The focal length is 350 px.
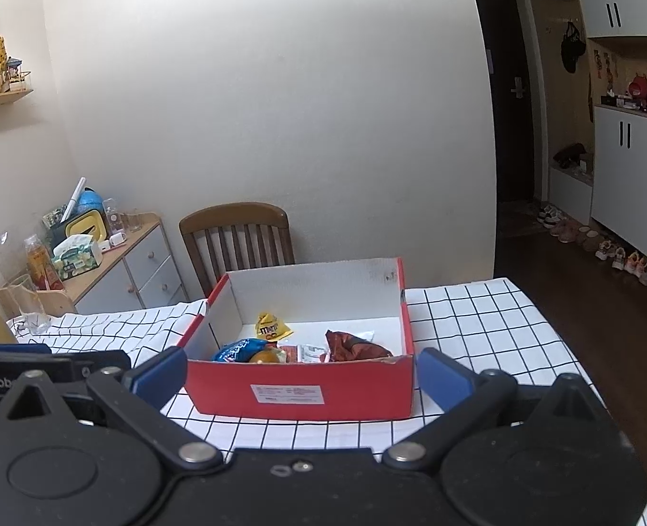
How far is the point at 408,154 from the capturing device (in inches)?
45.47

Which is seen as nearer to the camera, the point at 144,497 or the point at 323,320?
the point at 144,497

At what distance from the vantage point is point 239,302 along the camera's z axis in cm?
58.1

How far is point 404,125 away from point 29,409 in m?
1.21

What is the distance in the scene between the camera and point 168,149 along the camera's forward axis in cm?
115.0

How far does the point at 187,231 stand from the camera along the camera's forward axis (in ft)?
4.14

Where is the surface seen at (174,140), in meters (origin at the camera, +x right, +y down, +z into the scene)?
(-0.529, -0.440, 1.137)

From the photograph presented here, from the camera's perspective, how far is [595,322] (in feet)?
4.62

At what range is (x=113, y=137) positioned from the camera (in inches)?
44.00

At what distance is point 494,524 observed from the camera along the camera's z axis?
0.119 feet

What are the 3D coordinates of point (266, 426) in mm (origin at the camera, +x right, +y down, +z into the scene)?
(-69, 203, 404)

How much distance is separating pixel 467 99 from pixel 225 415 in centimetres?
117.1

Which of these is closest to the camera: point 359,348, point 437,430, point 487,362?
point 437,430

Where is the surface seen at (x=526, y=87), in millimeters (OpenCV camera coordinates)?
(1707, -1448, 2337)

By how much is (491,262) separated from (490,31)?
2.12m

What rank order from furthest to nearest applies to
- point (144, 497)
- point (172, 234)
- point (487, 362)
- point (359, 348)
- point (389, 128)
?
point (172, 234)
point (389, 128)
point (487, 362)
point (359, 348)
point (144, 497)

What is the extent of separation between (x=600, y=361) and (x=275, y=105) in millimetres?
1713

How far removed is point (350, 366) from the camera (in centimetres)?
33.9

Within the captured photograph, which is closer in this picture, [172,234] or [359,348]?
[359,348]

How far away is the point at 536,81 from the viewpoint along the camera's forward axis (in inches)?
87.38

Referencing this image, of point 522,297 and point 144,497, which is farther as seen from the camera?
point 522,297

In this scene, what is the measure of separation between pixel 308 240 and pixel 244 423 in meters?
0.94

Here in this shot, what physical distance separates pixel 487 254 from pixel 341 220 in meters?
0.61
